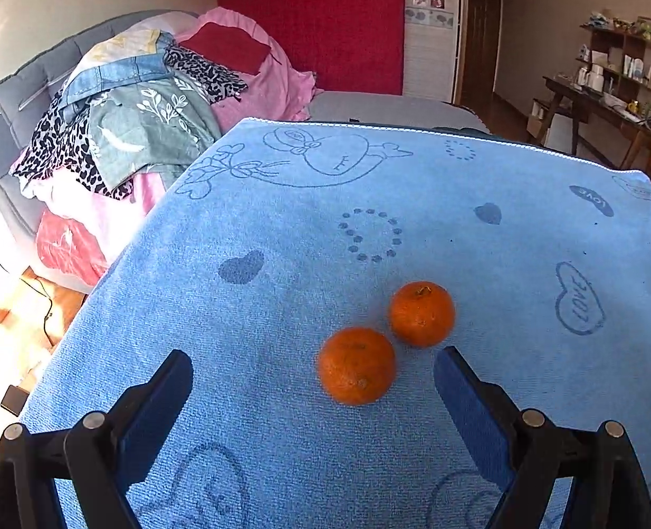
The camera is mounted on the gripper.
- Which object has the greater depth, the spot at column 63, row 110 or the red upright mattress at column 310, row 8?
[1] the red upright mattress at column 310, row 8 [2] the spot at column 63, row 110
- 1
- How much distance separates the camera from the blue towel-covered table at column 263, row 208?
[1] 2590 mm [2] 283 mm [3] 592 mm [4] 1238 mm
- 2
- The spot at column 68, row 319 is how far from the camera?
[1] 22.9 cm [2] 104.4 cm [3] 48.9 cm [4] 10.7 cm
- 2
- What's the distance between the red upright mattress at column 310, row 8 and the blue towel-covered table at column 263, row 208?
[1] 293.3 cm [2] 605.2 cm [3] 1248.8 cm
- 1
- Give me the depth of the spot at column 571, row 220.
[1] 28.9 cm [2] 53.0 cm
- 1
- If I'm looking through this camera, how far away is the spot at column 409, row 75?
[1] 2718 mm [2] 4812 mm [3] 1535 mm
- 1
